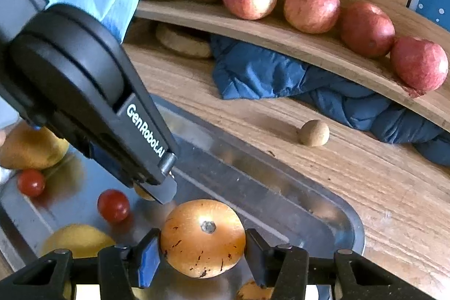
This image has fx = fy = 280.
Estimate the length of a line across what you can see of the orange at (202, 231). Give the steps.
Physical size ≈ 4.1 cm
Edges: (202, 198), (202, 278)
Apparent size = 278 − 198 = 80 px
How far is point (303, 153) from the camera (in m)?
0.254
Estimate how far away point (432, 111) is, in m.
0.210
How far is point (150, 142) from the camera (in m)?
0.112
